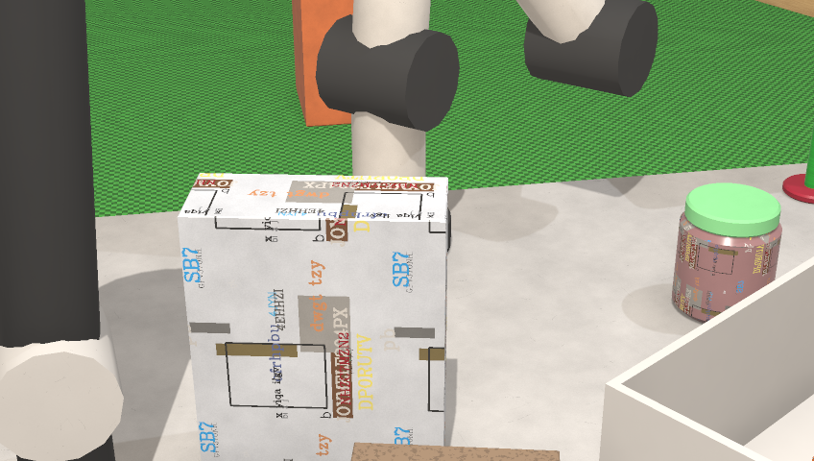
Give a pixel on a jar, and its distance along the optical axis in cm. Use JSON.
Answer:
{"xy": [725, 248], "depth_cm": 93.5}

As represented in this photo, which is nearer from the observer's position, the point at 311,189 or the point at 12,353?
the point at 12,353

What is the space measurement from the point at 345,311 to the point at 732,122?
2.971 m

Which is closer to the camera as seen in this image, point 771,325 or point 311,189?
point 311,189

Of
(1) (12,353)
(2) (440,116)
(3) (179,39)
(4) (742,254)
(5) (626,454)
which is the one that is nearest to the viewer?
(1) (12,353)

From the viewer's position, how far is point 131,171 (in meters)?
3.226

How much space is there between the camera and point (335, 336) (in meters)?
0.743

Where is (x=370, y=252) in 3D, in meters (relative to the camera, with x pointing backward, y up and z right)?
(-0.716, -0.013, -0.022)

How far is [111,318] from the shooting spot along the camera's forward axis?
987 millimetres

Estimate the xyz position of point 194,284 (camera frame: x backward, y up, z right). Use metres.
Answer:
(-0.732, -0.032, -0.127)

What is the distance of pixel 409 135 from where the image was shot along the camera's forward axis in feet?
3.353

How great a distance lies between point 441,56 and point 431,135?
244.0 cm

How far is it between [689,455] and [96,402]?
314 millimetres

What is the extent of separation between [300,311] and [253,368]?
0.051m

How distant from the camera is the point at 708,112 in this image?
3.588m

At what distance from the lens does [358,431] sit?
2.538ft

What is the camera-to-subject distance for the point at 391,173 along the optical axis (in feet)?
3.383

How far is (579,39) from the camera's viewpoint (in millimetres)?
1036
